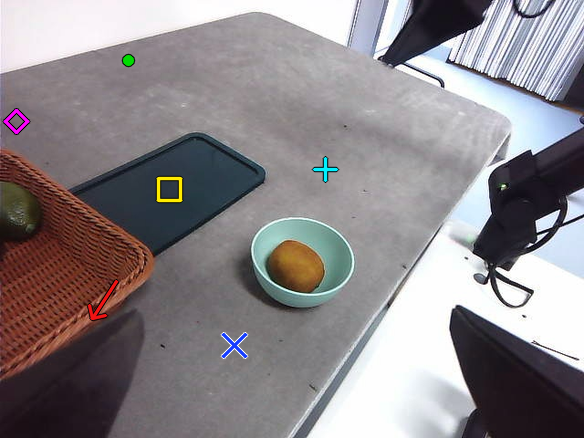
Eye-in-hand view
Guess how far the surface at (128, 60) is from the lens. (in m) 0.862
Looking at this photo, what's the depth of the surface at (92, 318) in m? 0.372
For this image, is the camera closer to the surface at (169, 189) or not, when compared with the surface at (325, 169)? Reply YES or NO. YES
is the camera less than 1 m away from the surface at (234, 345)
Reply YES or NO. YES
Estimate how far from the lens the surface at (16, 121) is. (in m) 0.653
